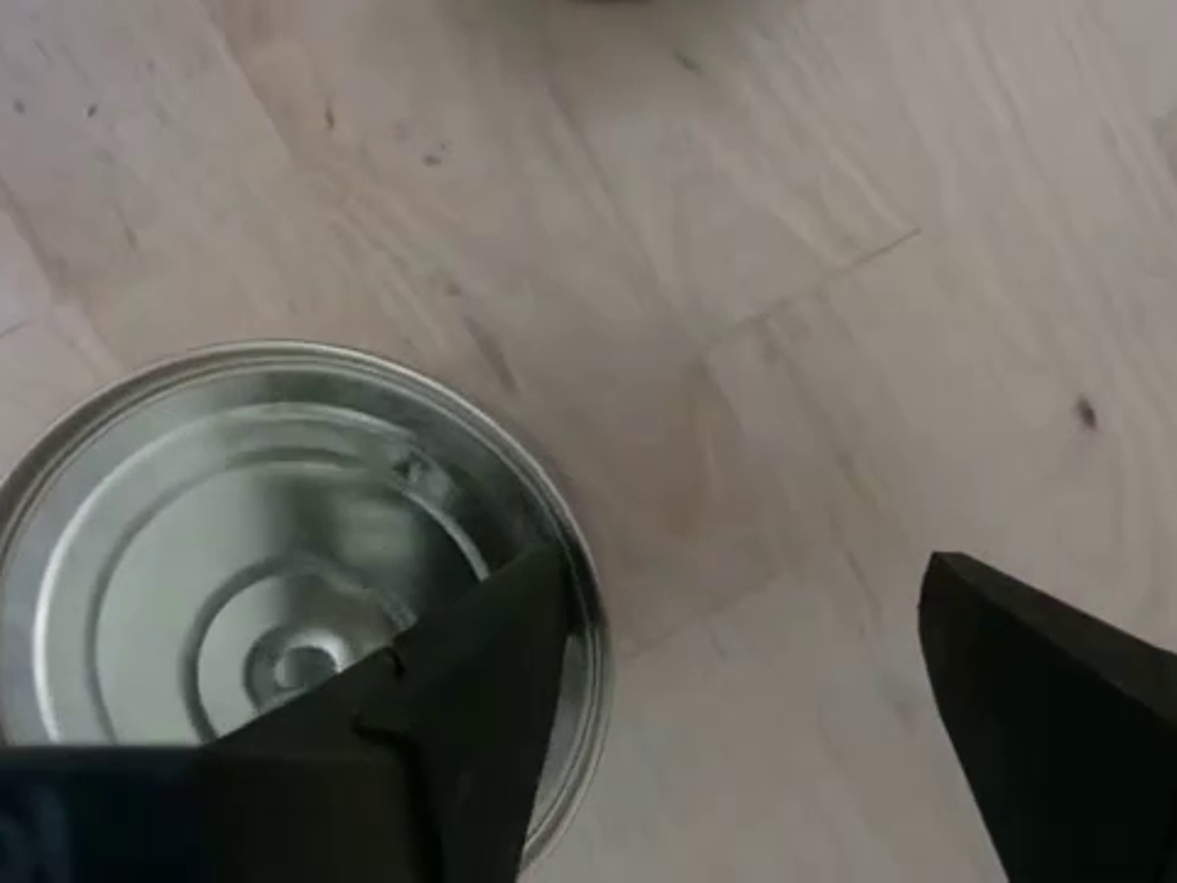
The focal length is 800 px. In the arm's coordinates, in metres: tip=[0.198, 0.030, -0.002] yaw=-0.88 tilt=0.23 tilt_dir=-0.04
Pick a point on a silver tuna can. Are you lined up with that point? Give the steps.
Silver tuna can: pixel (246, 513)
Going straight down, the gripper lands at: (730, 572)
Error right in the image ≈ -0.062 m
Error up in the image ≈ 0.012 m
Image right, in the arm's axes = (cos(yaw), sin(yaw)) = (cos(-0.88), sin(-0.88)) = (0.637, -0.771)
Image up, in the arm's axes = (-sin(yaw), cos(yaw)) = (0.771, 0.637)
Move = error right * image right + error up * image up = -0.062 * (0.637, -0.771) + 0.012 * (0.771, 0.637) = (-0.030, 0.055) m
Target = tip + move = (0.198, 0.030) + (-0.030, 0.055) = (0.168, 0.085) m
Distance to move = sqrt((-0.030)^2 + 0.055^2) = 0.063 m
Lined up (within 0.02 m)? 0.063 >= 0.02, so no
